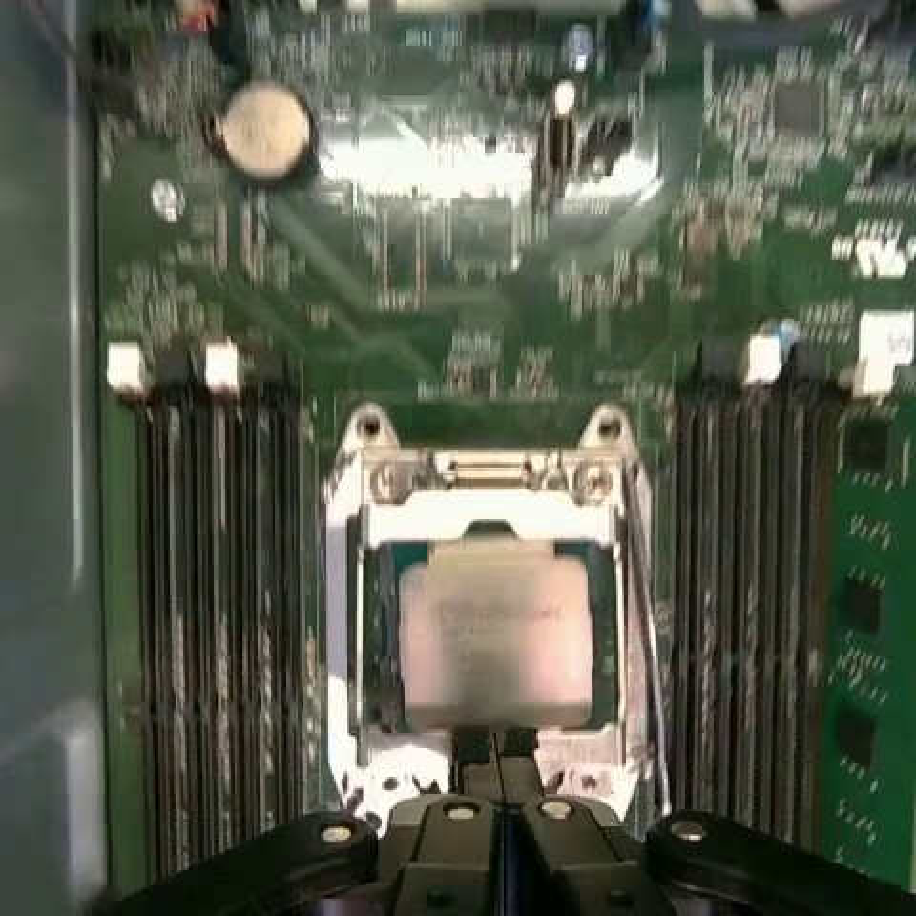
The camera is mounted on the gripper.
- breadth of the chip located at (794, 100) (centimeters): 1
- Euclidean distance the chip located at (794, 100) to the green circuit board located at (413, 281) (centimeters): 10
